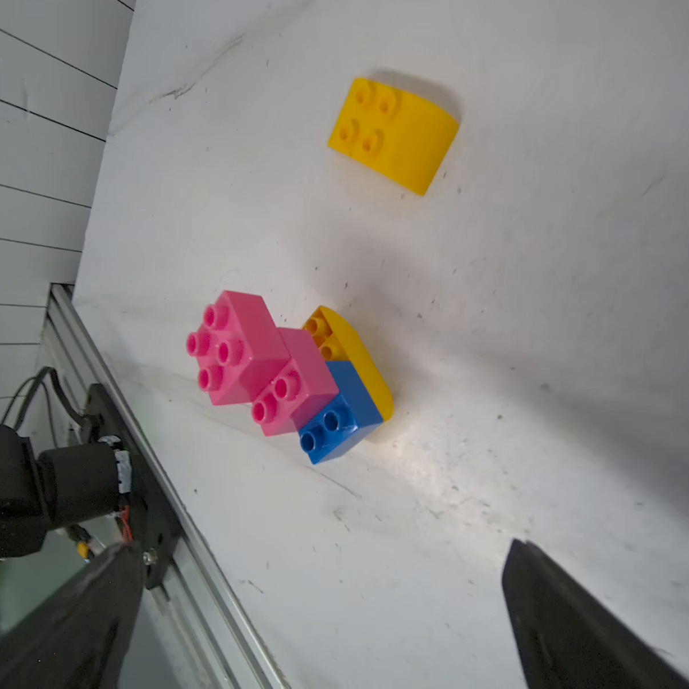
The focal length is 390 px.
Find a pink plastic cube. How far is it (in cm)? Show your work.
Pixel: (302, 388)
Opposite edges: (274, 379), (332, 399)
Size in pixels = sqrt((332 - 274)^2 + (399 - 379)^2) = 61 px
Actual size: about 2.5 cm
Distance = focal length * actual size / size in pixels = 390 * 2.5 / 61 = 16.0 cm
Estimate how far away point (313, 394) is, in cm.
15.2
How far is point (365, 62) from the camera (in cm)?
20.6
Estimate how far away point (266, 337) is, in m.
0.16
